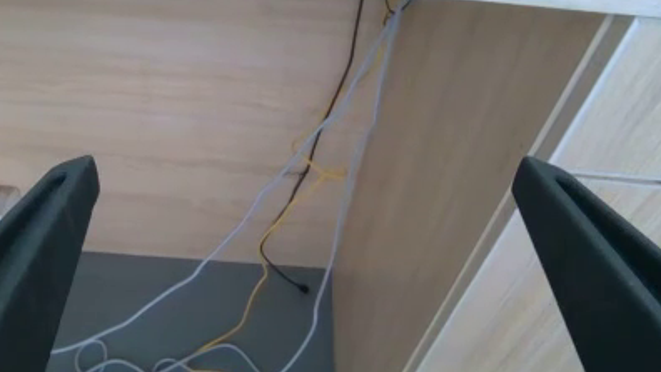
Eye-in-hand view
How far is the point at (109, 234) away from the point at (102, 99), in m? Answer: 0.404m
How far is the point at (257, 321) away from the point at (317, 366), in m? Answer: 0.166m
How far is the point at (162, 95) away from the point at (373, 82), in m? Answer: 0.376m
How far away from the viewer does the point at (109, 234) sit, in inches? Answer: 49.8in
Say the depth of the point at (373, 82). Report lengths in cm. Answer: 96.2cm
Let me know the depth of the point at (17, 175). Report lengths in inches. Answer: 44.2in
